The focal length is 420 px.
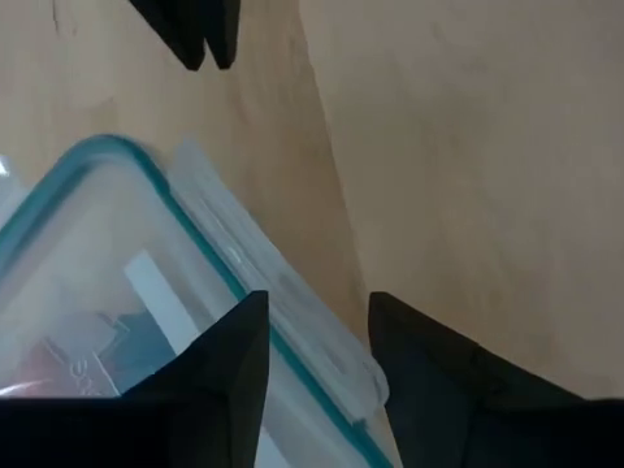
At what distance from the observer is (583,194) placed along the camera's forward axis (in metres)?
0.197

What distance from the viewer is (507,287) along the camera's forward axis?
20.0 cm

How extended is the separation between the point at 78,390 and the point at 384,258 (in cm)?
20.5

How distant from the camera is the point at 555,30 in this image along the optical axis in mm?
203

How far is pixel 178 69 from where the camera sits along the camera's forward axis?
0.256 metres

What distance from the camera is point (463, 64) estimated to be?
0.214 metres

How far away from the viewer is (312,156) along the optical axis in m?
0.234

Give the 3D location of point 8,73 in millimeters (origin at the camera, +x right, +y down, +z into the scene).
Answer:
(-227, -120, 297)

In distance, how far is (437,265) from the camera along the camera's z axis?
210 millimetres

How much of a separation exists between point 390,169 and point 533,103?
0.236 feet

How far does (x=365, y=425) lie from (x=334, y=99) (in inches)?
6.68

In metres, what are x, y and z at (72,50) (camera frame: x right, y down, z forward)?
(-0.167, -0.128, 0.280)

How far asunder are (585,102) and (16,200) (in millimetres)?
347

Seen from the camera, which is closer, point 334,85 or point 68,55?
point 334,85

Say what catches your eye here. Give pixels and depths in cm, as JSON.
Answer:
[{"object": "teal-rimmed lid", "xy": [111, 148], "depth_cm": 26.4}]

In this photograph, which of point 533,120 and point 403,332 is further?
point 533,120

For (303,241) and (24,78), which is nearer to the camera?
(303,241)

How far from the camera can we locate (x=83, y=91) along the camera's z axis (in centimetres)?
27.4
